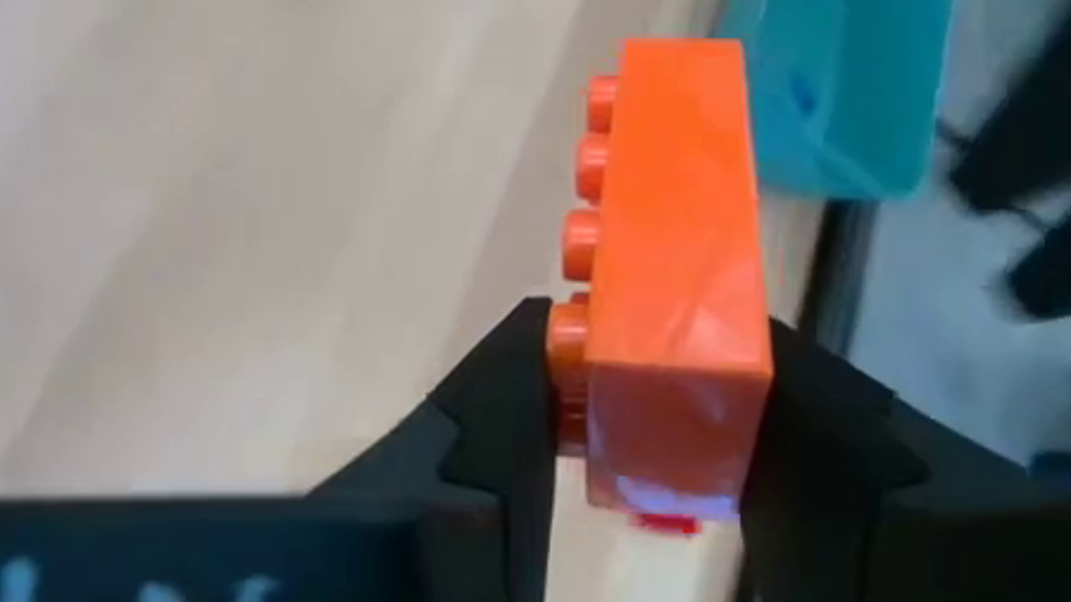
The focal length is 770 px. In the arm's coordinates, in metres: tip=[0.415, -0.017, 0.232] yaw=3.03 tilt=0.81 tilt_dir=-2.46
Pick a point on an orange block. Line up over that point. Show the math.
Orange block: pixel (674, 277)
Going straight down, the gripper lands at: (204, 355)
Gap right in the picture ≈ -0.012 m, after correcting for the viewing angle (in raw pixels, the point is right of the landing spot)
Gap up in the picture ≈ 0.008 m
Picture right, in the arm's axes = (cos(yaw), sin(yaw)) = (cos(3.03), sin(3.03)) = (-0.994, 0.111)
Picture up, in the arm's axes = (-sin(yaw), cos(yaw)) = (-0.111, -0.994)
Move = gap right * picture right + gap up * picture up = -0.012 * (-0.994, 0.111) + 0.008 * (-0.111, -0.994) = (0.011, -0.009) m
Target = tip + move = (0.415, -0.017) + (0.011, -0.009) = (0.426, -0.026) m
Length of the move = sqrt(0.011^2 + (-0.009)^2) = 0.014 m
Lined up before the move (within 0.02 m)? 0.014 < 0.02, so yes
